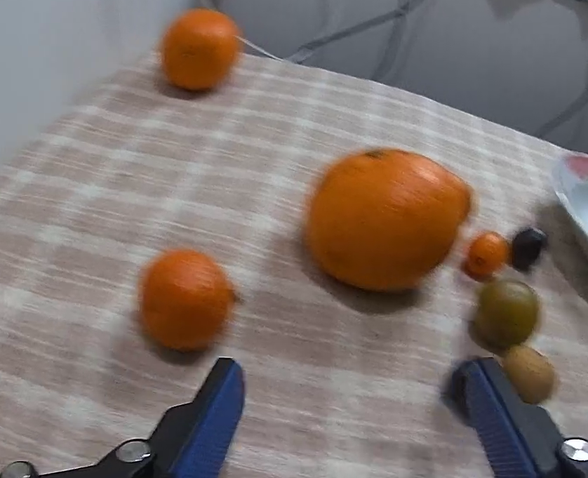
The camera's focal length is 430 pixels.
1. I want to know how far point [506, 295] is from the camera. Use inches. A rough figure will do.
It's 7 in away.
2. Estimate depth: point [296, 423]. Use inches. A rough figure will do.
Its depth is about 6 in.
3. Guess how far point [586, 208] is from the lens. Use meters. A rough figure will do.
It's 0.29 m away.
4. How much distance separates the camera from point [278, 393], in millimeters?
Point [278, 393] sits about 154 mm away.
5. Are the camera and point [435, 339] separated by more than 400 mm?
no
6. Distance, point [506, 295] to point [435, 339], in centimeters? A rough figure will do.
Looks like 4 cm.
